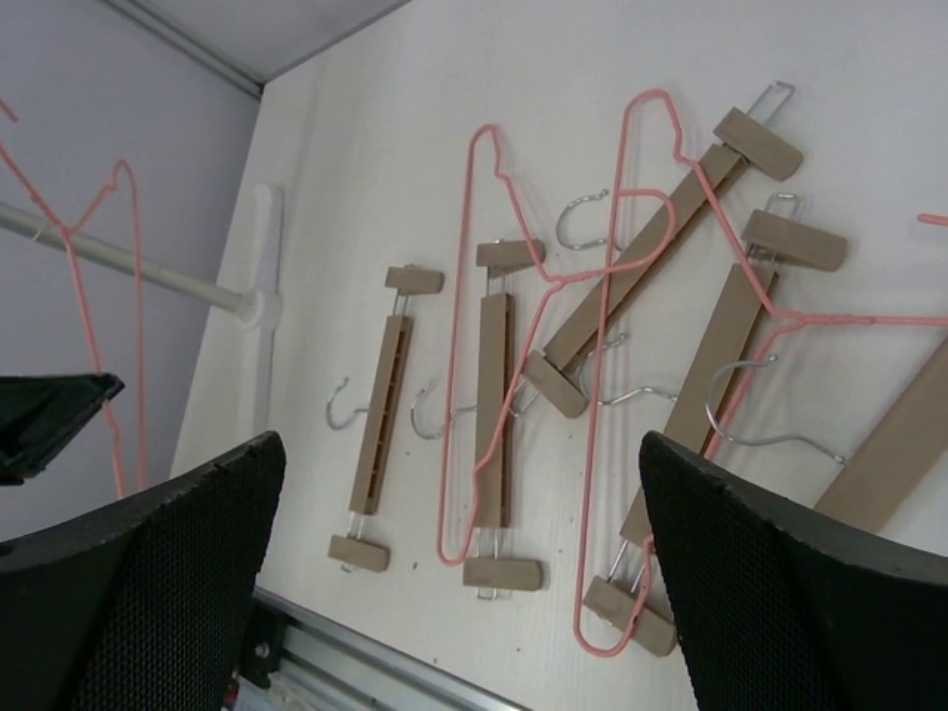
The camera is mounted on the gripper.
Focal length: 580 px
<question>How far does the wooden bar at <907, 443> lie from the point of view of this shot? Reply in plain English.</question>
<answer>That's 28.6 centimeters.</answer>
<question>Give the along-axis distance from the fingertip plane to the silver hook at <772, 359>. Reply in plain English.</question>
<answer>About 12.8 centimeters, forward only.</answer>
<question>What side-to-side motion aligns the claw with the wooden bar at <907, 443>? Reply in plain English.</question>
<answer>22.0 centimeters to the right, more or less.</answer>
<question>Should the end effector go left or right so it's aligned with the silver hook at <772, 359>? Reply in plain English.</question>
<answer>I'm going with right.</answer>
